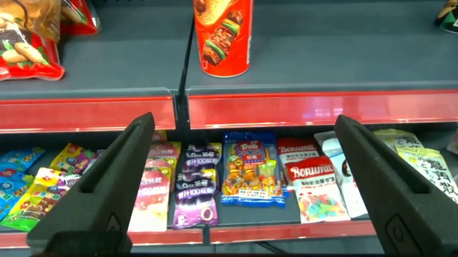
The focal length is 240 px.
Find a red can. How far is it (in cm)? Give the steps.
Location: (223, 36)
Endpoints: (197, 38), (250, 38)
Apparent size = 250 - 197 = 53 px
Physical size ≈ 6.0 cm
Depth = focal length × physical size / apparent size = 240 × 6.0 / 53 = 27.2 cm
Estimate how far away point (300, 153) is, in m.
0.689
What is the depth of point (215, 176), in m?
0.643
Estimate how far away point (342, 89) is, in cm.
27.5
